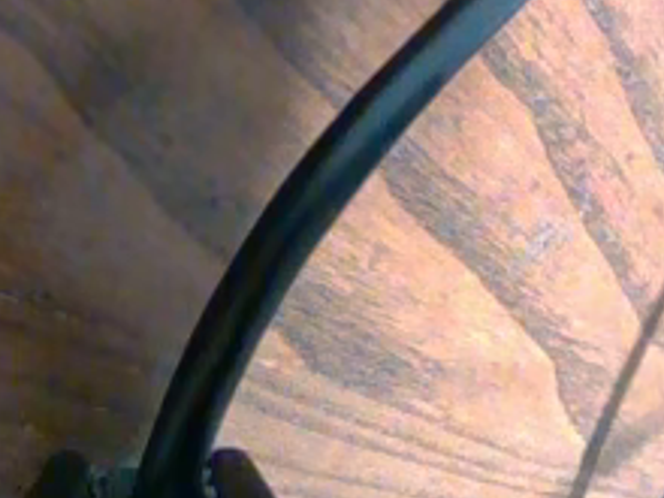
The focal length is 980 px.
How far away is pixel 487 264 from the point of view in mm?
125

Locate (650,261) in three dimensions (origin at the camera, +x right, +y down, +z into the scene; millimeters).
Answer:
(45, 1, 154)

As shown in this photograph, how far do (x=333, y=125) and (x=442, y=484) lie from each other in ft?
0.25

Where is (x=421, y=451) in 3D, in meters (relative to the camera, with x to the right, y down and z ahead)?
(0.011, 0.027, 0.138)

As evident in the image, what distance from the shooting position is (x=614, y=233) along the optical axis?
0.14m

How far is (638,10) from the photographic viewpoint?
0.12m

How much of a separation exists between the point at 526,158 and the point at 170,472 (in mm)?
56

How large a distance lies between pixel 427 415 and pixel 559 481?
5.1 cm

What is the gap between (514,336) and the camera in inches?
5.48

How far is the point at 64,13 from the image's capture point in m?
0.07

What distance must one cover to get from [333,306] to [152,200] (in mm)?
31

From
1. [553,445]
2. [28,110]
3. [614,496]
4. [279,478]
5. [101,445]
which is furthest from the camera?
[614,496]

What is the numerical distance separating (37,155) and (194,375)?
0.082ft

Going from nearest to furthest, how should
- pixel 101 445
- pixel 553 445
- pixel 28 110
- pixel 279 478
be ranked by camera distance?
1. pixel 28 110
2. pixel 101 445
3. pixel 279 478
4. pixel 553 445

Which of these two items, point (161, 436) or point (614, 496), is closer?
point (161, 436)

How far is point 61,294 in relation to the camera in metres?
0.08

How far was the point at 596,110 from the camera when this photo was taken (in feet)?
0.40

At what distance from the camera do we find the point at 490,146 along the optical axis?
0.367 ft

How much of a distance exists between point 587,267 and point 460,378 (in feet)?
0.08

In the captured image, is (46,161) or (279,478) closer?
(46,161)

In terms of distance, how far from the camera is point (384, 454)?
0.435 feet

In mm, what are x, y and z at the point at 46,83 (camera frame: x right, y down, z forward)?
(-21, -12, 70)

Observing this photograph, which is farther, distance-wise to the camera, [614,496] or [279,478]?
[614,496]
